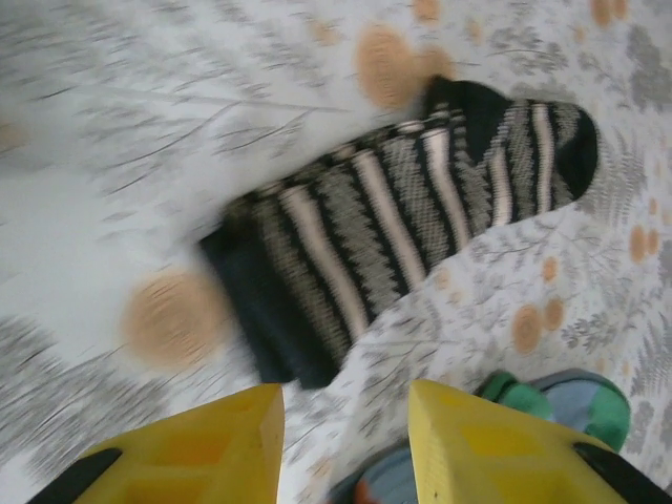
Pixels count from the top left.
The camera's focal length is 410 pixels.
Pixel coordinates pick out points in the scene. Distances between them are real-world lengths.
Length of the straight line joining pixel (x=130, y=335) and pixel (x=310, y=400)? Tell me briefly.
=> 3.7 in or so.
How far back from the lens is pixel (x=592, y=432)? Tell me briefly.
=> Approximately 14.0 in.
distance camera pixel (x=343, y=343)
Answer in a sentence.
=> The camera is 8.0 in from pixel (x=343, y=343).
Give me the range from the camera to pixel (x=539, y=173). Tell me briefly.
=> Roughly 11.6 in from the viewpoint.
Could you check if pixel (x=130, y=335) is closer to the camera than 10 in?
=> Yes.
